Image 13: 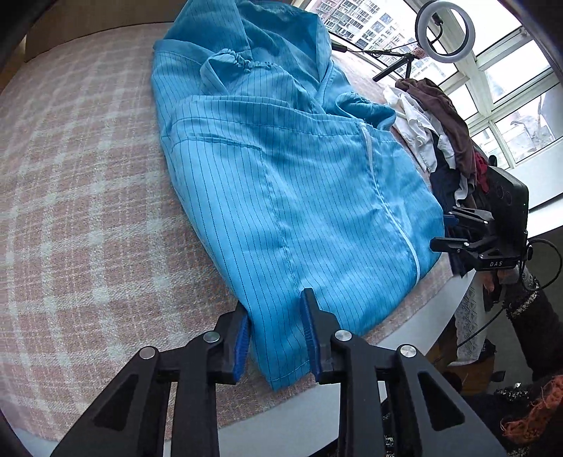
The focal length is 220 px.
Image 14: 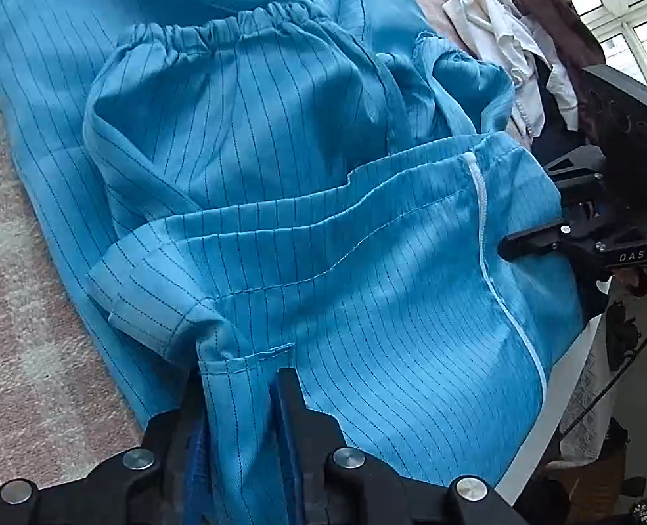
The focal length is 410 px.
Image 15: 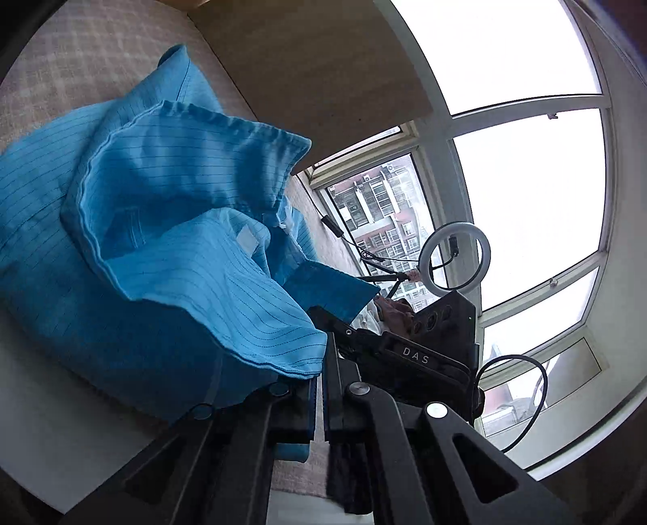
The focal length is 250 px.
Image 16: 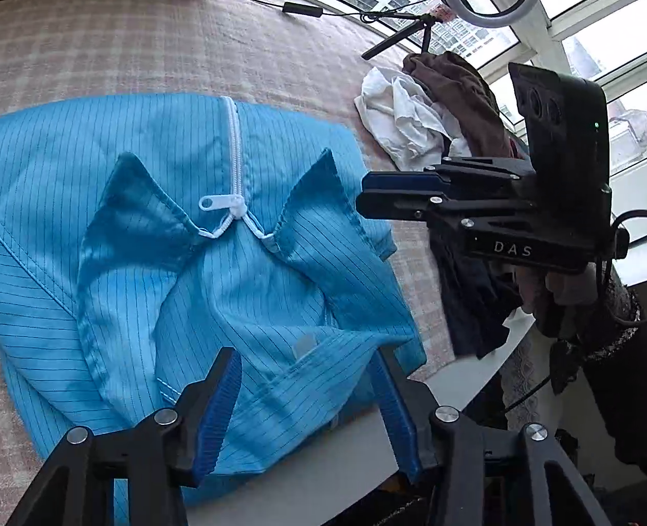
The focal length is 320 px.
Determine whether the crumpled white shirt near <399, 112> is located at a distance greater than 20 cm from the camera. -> yep
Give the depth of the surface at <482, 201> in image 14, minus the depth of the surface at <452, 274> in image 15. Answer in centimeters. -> -51.9 cm
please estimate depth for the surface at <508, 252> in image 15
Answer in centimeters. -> 75.6 cm
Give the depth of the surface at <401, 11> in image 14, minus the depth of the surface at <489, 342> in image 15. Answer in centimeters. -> -79.8 cm
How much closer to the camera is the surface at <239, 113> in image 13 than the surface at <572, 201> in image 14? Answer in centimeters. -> 8.0 cm
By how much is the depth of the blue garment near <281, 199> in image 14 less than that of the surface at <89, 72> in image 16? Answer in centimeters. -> 6.1 cm
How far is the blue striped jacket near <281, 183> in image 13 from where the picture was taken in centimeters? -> 13.3 cm
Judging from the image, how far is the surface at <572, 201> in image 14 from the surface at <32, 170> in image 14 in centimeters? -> 25.1 cm
